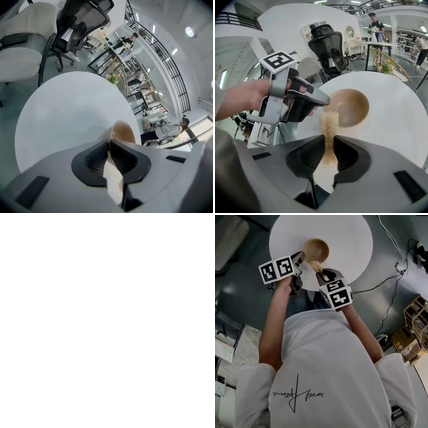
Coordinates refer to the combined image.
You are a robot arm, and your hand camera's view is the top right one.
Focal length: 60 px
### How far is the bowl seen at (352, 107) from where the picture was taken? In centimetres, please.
17.1 cm

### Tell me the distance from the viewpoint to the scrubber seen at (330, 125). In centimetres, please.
10.4 cm

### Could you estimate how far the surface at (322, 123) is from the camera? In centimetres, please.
11.0 cm

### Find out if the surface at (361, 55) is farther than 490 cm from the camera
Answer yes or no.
No

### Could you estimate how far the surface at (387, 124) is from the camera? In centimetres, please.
11.6 cm

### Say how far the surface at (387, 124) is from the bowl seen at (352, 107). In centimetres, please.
11.9 cm

